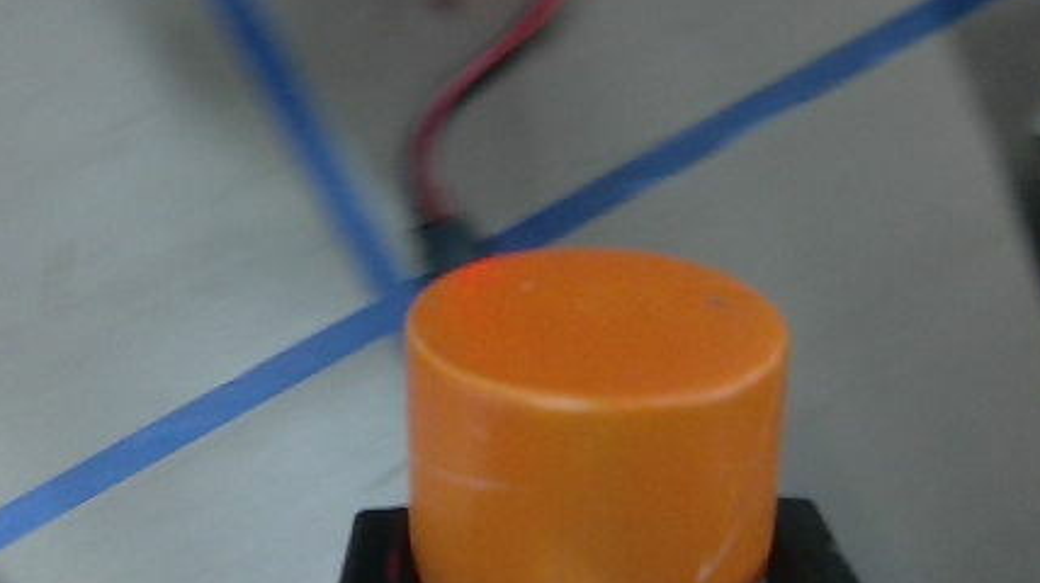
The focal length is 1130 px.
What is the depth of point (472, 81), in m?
0.297
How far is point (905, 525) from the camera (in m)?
0.333
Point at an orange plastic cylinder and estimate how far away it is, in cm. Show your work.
Location: (596, 389)
Edge pixels: (411, 496), (773, 496)
Apparent size = 773 - 411 = 362 px
True size ~ 4.1 cm
Depth = focal length * true size / apparent size = 1130 * 4.1 / 362 = 12.8 cm
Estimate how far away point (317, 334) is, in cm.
30.1
